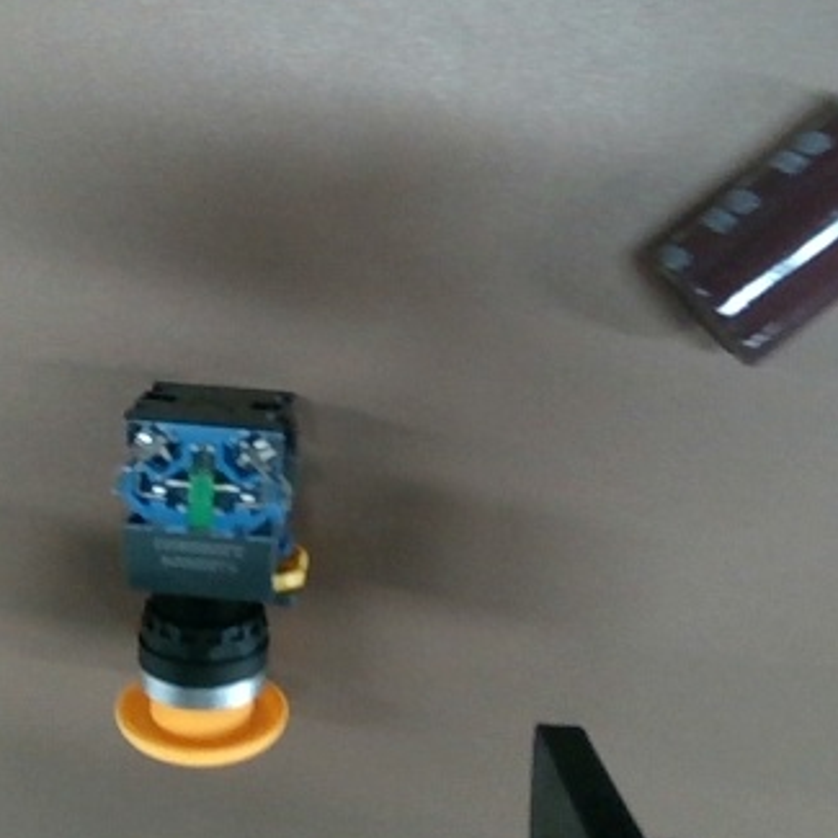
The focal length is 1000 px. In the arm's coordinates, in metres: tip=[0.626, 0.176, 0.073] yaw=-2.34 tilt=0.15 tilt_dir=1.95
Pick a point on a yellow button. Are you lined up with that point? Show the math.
Yellow button: at (202, 563)
Going straight down, the gripper lands at: (273, 609)
Offset right in the image ≈ -0.015 m
Offset up in the image ≈ 0.011 m
Image right, in the arm's axes = (cos(yaw), sin(yaw)) = (cos(-2.34), sin(-2.34)) = (-0.696, -0.718)
Image up, in the arm's axes = (-sin(yaw), cos(yaw)) = (0.718, -0.696)
Move = offset right × image right + offset up × image up = -0.015 × (-0.696, -0.718) + 0.011 × (0.718, -0.696) = (0.018, 0.003) m
Target = tip + move = (0.626, 0.176) + (0.018, 0.003) = (0.644, 0.179) m
Distance to move = √(0.018² + 0.003²) = 0.018 m
Lined up (within 0.02 m)? 0.018 < 0.02, so yes
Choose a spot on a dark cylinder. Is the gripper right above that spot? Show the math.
Dark cylinder: at (810, 223)
Going straight down, the gripper lands at: (273, 609)
Offset right in the image ≈ 0.102 m
Offset up in the image ≈ 0.080 m
Image right, in the arm's axes = (cos(yaw), sin(yaw)) = (cos(-2.34), sin(-2.34)) = (-0.696, -0.718)
Image up, in the arm's axes = (-sin(yaw), cos(yaw)) = (0.718, -0.696)
Move = offset right × image right + offset up × image up = 0.102 × (-0.696, -0.718) + 0.080 × (0.718, -0.696) = (-0.014, -0.129) m
Target = tip + move = (0.626, 0.176) + (-0.014, -0.129) = (0.612, 0.047) m
Distance to move = √((-0.014)² + (-0.129)²) = 0.130 m
Lined up (within 0.02 m)? 0.130 ≥ 0.02, so no
